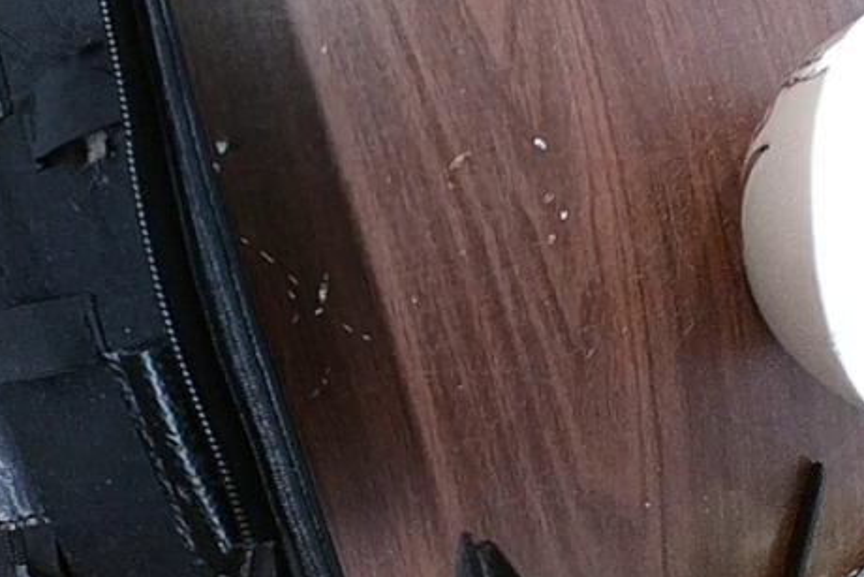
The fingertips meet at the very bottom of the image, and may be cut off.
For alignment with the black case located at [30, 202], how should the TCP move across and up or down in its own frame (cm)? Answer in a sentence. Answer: In the gripper's frame, pointing the fingers straight at the black case located at [30, 202] calls for a shift of 8.3 cm left and 3.5 cm up.
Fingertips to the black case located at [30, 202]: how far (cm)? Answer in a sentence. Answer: Distance from the claw tips to the black case located at [30, 202] is estimated at 11.6 cm.
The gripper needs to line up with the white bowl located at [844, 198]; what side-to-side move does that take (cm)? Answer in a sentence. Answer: For the fingers to line up with the white bowl located at [844, 198], the hand should shift 11.0 cm right.
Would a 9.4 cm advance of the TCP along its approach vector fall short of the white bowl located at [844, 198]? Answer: no
